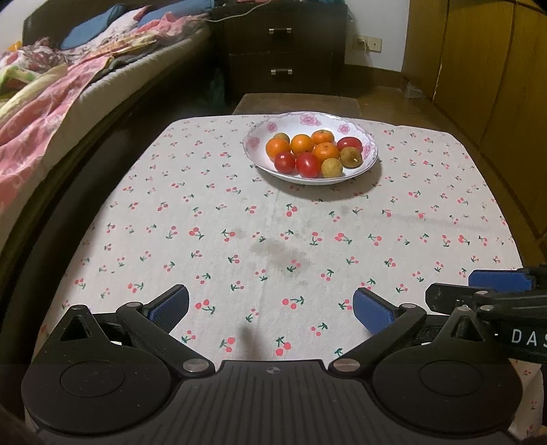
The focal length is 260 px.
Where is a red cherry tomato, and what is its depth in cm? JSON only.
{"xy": [283, 163], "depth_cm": 31.3}
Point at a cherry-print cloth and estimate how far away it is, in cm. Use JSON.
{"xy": [272, 258], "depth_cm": 25.9}
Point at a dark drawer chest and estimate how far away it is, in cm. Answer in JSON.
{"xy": [287, 45], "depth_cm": 88.8}
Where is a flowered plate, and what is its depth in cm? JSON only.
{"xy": [299, 122], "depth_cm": 40.0}
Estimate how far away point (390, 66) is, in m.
1.216
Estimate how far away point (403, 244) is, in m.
0.262
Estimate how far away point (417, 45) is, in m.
0.929
